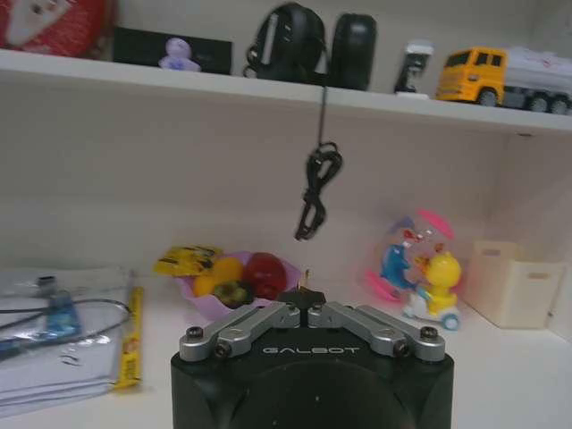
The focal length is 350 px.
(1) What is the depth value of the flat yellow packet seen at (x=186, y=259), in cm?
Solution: Around 57.0 centimetres.
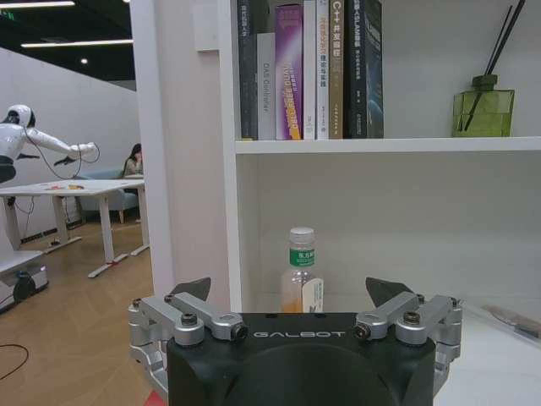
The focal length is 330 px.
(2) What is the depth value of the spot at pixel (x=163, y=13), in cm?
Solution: Around 68.8 centimetres.
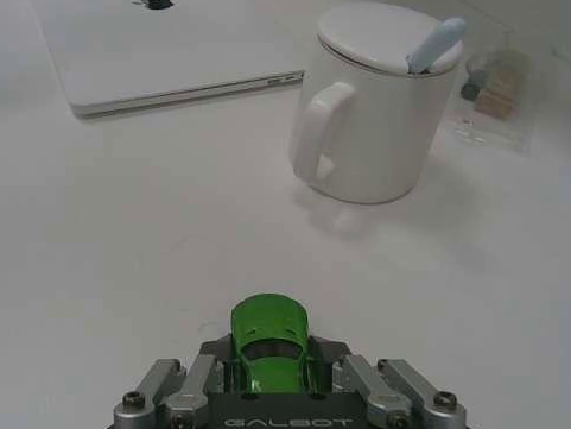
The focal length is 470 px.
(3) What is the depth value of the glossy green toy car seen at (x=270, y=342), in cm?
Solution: Around 19.0 centimetres.
